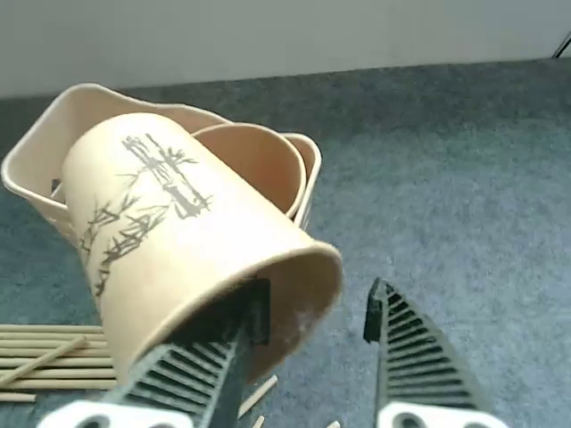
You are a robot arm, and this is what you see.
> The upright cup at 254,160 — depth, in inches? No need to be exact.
roughly 9 in
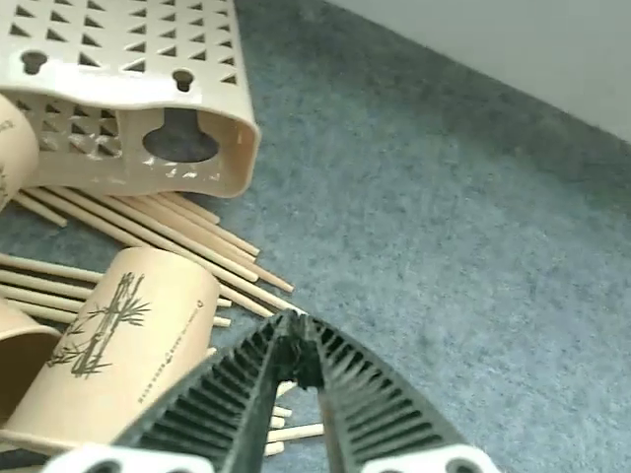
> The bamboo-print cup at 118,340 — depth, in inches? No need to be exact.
roughly 7 in
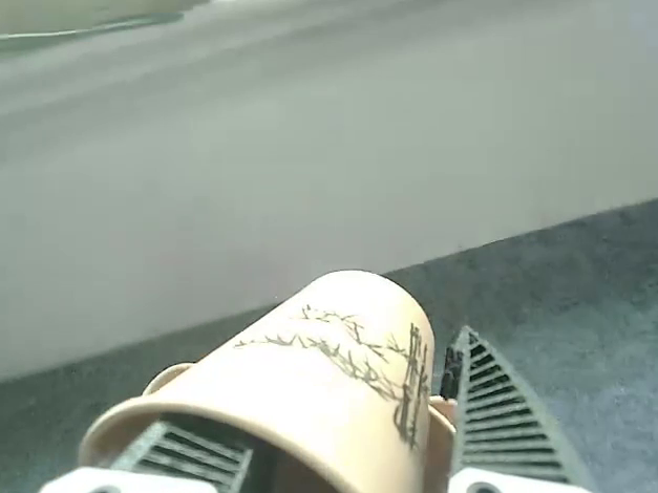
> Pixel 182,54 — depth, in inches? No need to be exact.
roughly 12 in
